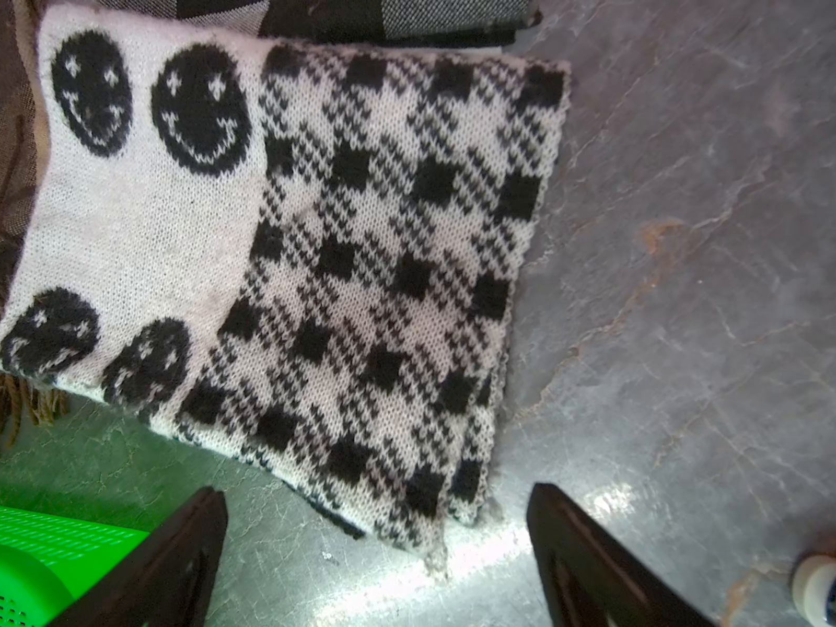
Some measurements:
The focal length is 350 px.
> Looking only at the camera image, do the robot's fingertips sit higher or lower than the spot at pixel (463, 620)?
Higher.
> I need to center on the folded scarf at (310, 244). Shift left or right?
Left.
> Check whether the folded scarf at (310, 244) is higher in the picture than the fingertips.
Yep.
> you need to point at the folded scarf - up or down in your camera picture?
Up.
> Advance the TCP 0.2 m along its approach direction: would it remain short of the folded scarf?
Nope.
